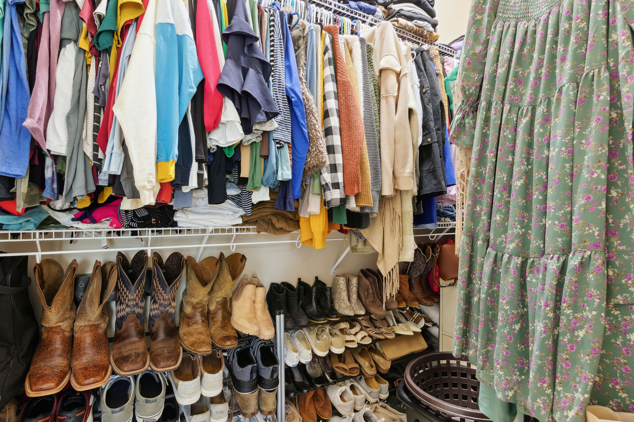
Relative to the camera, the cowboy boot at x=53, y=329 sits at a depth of 39 inches.
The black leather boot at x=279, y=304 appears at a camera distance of 51 inches.
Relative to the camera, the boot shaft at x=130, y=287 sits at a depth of 41 inches.
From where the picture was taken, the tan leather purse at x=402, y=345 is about 59 inches away.
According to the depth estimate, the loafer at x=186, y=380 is 42 inches from the camera.
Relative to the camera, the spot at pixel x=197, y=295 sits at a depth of 46 inches.
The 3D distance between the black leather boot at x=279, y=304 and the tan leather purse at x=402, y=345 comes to 23 inches.
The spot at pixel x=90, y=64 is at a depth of 33 inches.
